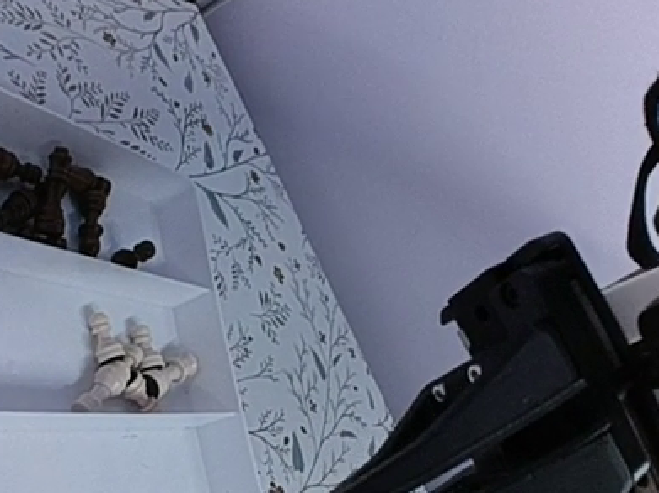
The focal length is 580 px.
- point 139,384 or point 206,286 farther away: Point 206,286.
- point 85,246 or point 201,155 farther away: Point 201,155.
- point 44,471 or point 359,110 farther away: Point 359,110.
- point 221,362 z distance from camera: 33.9 centimeters.
